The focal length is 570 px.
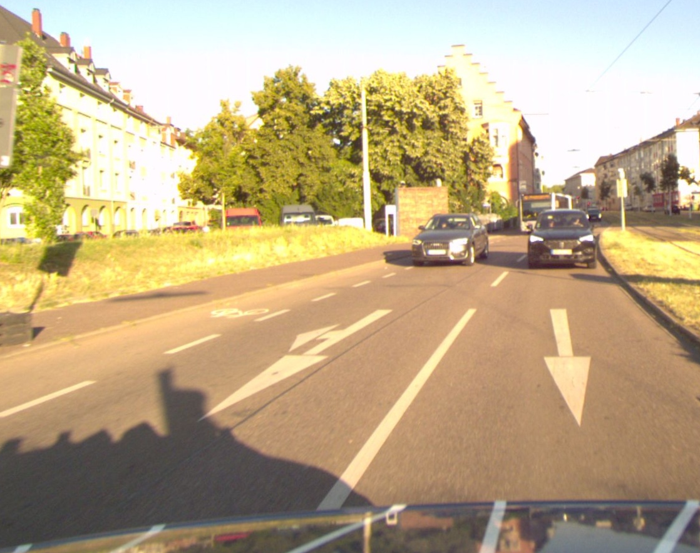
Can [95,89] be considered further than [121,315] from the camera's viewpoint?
Yes

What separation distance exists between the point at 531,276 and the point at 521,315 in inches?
240

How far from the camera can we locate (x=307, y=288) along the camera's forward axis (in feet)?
45.3

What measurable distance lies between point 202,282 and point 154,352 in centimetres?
673

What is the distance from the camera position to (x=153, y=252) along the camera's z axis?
16024mm

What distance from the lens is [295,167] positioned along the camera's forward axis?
2047 inches

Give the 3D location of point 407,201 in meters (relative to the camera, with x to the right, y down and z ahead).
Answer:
(4.04, -4.93, 37.99)

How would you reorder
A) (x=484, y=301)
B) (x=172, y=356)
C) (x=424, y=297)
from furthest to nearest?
(x=424, y=297)
(x=484, y=301)
(x=172, y=356)

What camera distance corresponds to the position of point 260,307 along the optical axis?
11547 mm

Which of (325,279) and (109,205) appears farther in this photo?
(109,205)

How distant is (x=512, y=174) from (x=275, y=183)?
2613cm

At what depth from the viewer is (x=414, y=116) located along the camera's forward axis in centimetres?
4988

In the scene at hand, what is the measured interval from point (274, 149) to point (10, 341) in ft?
150

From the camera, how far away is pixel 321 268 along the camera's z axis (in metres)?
17.5

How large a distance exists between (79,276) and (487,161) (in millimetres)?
45763

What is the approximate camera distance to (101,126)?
196 ft

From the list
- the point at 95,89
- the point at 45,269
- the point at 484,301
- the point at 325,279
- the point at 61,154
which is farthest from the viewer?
the point at 95,89

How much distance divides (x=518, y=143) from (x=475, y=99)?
6.82 m

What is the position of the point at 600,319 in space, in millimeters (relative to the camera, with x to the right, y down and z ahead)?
(3941, 718, 8402)

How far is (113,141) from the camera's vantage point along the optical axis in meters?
62.4

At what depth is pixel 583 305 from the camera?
9.75 metres

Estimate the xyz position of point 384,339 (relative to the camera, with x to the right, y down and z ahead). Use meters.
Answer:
(0.55, 0.84, 7.92)

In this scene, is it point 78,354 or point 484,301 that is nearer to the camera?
point 78,354
